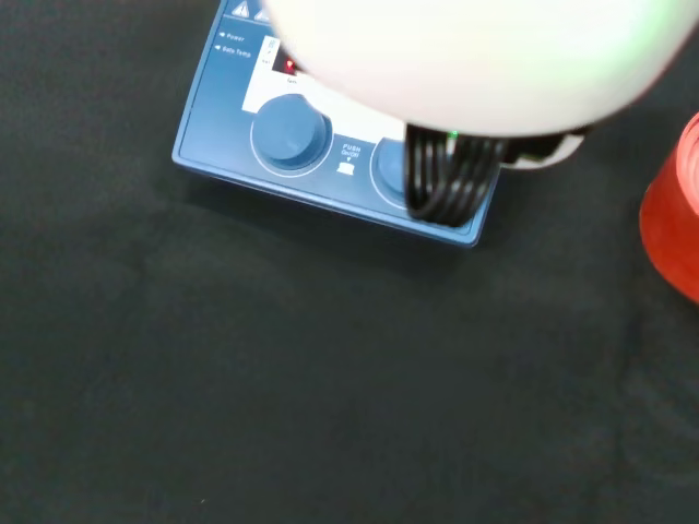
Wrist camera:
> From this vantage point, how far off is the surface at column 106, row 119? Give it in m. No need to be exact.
0.38 meters.
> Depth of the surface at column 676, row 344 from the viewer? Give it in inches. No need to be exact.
12 inches.
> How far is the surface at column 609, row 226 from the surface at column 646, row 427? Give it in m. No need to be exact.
0.10 meters.
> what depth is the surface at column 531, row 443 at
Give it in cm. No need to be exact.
29 centimeters.
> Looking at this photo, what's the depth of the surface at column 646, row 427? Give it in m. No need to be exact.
0.29 meters.
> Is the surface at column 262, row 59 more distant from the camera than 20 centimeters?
Yes.
